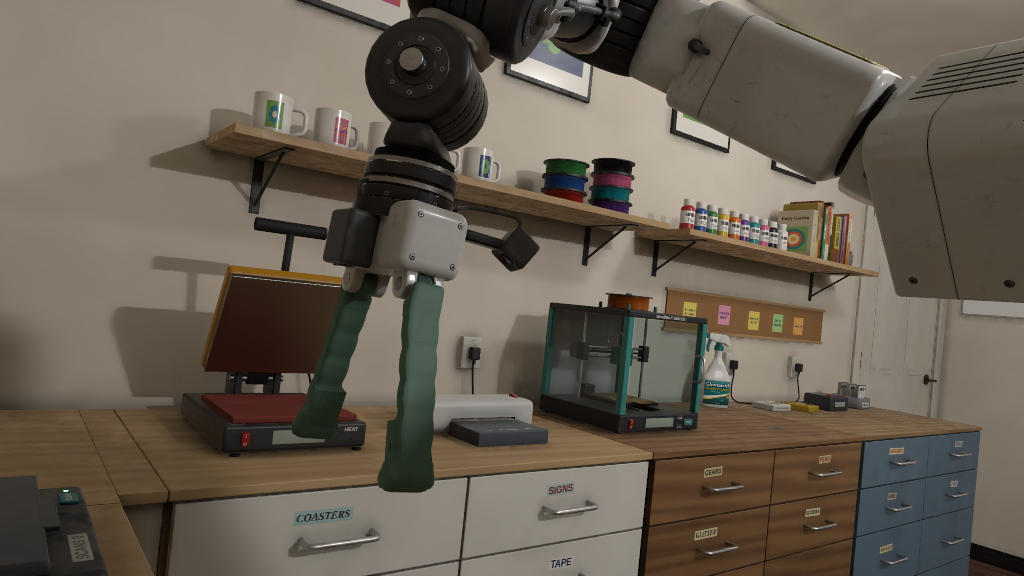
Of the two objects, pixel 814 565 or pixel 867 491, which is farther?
pixel 867 491

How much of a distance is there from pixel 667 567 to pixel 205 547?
105.2 centimetres

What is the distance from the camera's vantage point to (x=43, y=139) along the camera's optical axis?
1.33 m

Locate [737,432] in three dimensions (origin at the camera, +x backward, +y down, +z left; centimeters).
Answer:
(-194.4, 41.6, -64.9)

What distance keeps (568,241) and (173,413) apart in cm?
123.6

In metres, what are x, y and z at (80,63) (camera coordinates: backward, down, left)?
(-1.360, -0.452, 0.869)

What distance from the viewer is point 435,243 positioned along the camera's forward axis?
0.42m

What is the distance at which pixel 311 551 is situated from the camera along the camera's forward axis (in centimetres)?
105.7

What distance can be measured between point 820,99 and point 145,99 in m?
1.37

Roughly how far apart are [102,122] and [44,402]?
578mm

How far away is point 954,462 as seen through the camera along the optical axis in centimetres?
258.3

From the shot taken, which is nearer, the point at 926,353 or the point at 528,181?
the point at 528,181

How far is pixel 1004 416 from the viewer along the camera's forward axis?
369.9 cm

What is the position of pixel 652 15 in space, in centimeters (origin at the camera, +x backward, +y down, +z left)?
(-66.8, -27.0, -13.9)

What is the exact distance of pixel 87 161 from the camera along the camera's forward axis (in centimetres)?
137.5

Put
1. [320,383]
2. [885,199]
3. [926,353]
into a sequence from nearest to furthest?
1. [320,383]
2. [885,199]
3. [926,353]

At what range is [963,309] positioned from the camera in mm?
3892

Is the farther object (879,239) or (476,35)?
(879,239)

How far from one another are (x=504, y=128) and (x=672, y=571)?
50.19 inches

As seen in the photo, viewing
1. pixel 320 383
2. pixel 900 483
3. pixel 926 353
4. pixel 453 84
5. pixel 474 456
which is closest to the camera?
pixel 453 84

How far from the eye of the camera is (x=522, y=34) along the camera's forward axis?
457 mm

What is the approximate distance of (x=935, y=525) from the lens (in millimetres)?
2503

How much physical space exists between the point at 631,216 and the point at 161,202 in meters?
1.23
